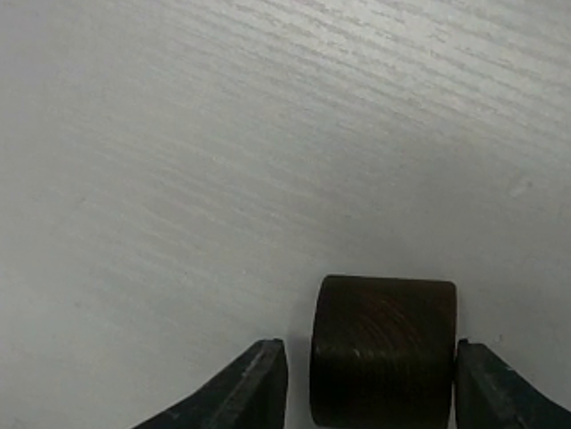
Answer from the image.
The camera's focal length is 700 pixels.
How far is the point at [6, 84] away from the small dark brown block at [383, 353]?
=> It's about 105 mm.
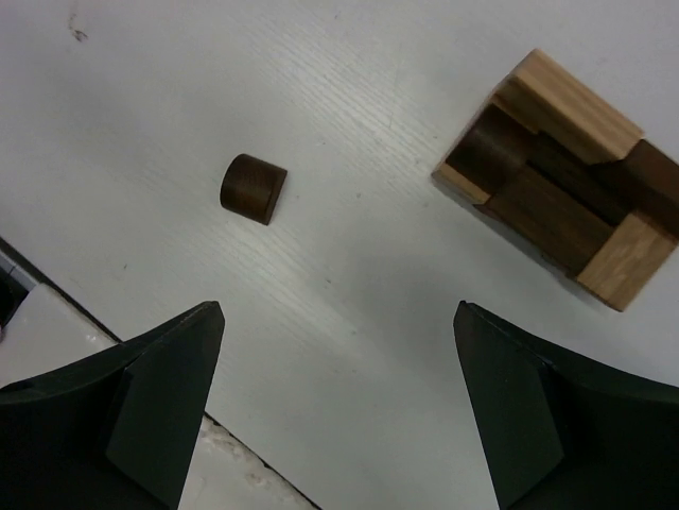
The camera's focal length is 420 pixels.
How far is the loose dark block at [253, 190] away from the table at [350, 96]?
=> It's about 78 mm.
